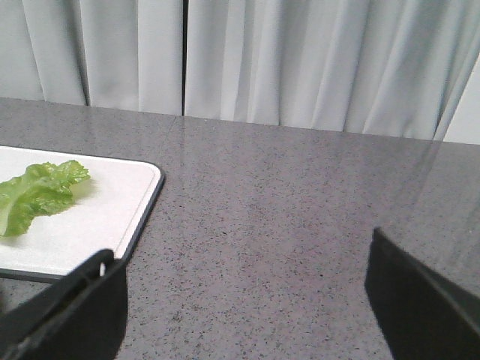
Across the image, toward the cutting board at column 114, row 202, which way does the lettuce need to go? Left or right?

right

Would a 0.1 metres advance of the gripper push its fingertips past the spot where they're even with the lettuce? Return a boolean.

false

